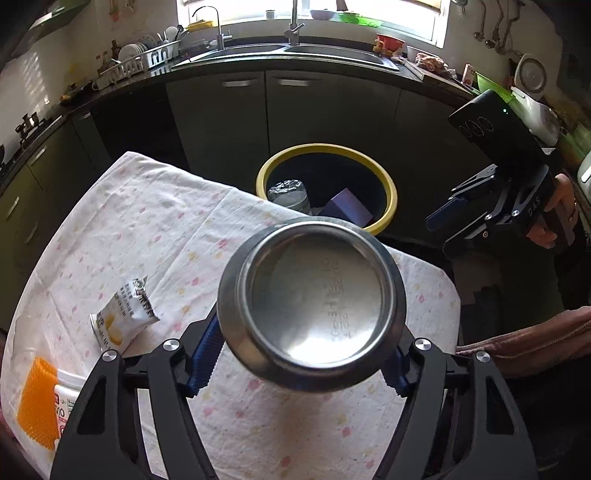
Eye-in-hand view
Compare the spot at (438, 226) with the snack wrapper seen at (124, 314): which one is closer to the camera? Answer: I'd say the snack wrapper seen at (124, 314).
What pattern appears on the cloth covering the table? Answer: The white cloth has a scattered pattern of small pink and yellowish marks.
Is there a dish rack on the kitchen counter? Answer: Yes, a white dish rack holding dishes stands on the counter.
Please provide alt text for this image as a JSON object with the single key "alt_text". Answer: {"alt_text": "A robotic gripper holds a round metal vessel above a table in a kitchen, with a sink and dark cabinets in the background."}
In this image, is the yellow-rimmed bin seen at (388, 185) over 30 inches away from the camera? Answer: Nope
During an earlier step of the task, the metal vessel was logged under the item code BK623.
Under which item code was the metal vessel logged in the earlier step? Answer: The metal vessel was logged under the item code BK623.
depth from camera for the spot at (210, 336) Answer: I'd estimate 3.3 inches.
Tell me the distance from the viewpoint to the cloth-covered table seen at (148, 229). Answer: Estimated at 9.6 inches.
